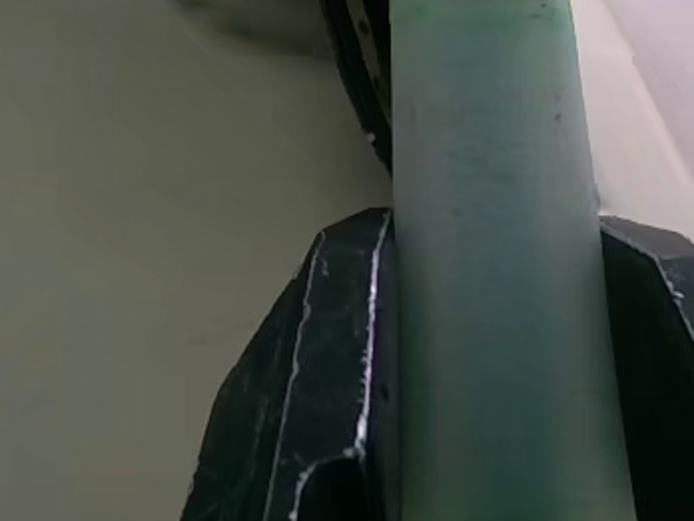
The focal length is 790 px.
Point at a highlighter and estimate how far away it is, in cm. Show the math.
Pixel: (481, 174)
Endpoints: (396, 225), (597, 217)
Size in the image = sqrt((597 - 396)^2 + (225 - 217)^2) = 201 px
Physical size ≈ 2.3 cm
Distance from the camera = focal length * physical size / size in the image = 790 * 2.3 / 201 = 9.0 cm
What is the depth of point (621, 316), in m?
0.083
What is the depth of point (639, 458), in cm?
7.7
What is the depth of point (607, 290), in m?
0.087
